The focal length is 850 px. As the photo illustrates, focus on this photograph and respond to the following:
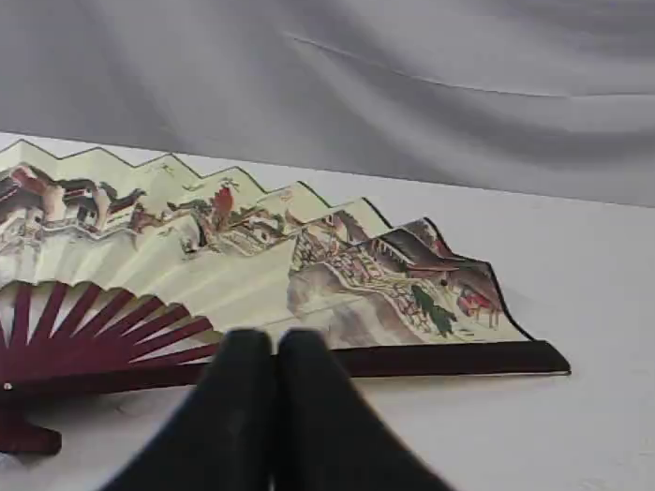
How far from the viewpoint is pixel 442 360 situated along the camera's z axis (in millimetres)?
483

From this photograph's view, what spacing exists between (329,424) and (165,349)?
0.356 meters

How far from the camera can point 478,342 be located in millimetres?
505

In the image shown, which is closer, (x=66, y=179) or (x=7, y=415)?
(x=7, y=415)

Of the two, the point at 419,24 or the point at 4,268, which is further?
the point at 419,24

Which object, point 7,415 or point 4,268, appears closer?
point 7,415

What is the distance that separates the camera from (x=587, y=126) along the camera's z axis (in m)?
1.596

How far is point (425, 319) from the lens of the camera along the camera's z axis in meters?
0.511

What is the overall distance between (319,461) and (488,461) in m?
0.365

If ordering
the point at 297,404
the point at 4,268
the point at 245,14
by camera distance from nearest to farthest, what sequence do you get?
the point at 297,404 < the point at 4,268 < the point at 245,14

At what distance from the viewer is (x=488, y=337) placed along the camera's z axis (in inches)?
20.50

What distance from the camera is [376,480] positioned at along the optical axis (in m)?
0.078

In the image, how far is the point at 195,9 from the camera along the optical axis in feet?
4.649

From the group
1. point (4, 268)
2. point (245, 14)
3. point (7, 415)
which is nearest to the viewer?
point (7, 415)

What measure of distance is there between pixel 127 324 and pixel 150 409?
0.053 m

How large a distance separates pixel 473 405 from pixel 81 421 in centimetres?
20.2

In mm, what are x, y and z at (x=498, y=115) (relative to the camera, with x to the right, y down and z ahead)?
(311, -238, 1567)

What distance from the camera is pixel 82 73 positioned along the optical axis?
144.1 cm

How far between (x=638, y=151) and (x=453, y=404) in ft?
4.265

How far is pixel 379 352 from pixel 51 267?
20.2 cm

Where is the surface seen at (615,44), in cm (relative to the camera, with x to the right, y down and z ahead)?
(50.7, -35.7, 152.7)

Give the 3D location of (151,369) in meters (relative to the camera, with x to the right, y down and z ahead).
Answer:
(-0.085, 0.060, 0.411)

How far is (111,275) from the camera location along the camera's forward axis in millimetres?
505
